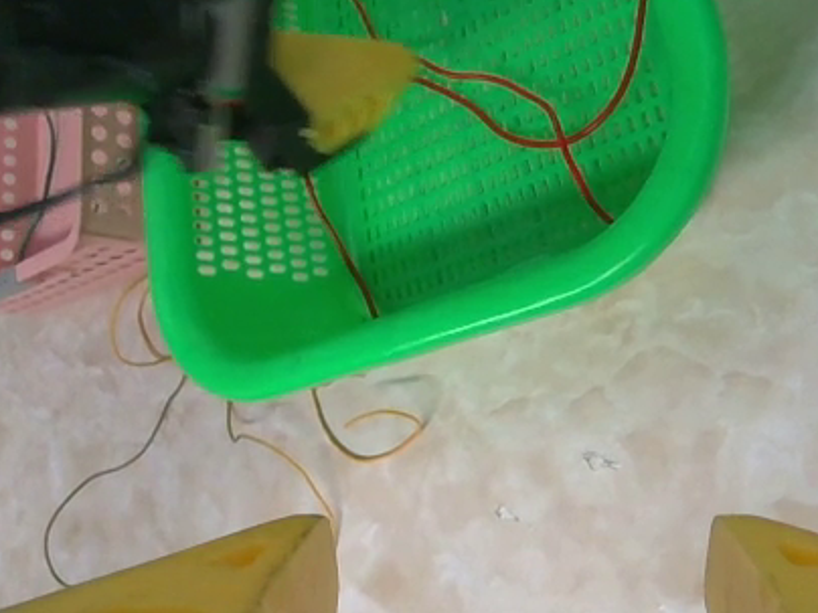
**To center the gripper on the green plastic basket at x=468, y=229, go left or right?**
Left

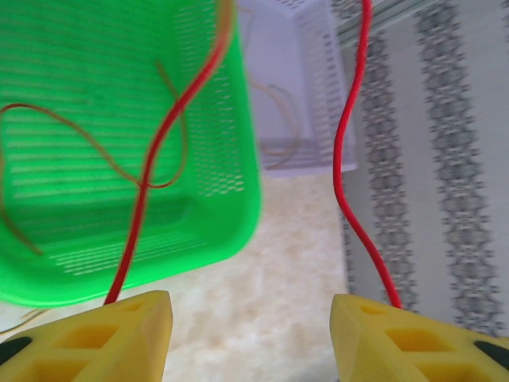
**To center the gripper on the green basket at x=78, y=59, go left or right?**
Left

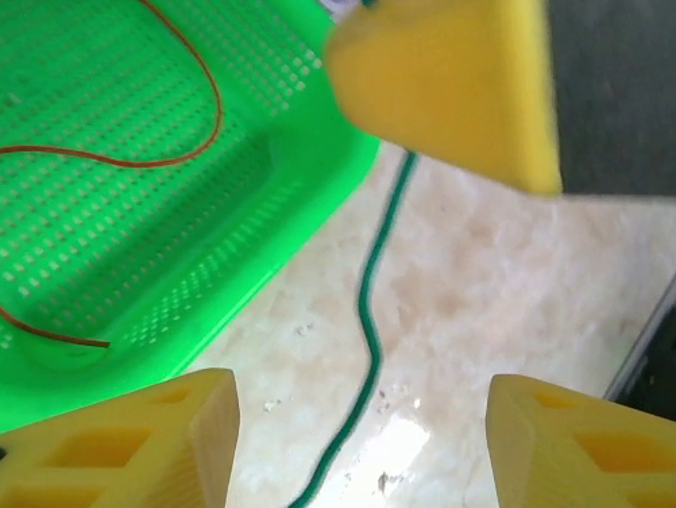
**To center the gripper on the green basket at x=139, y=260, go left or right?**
Left

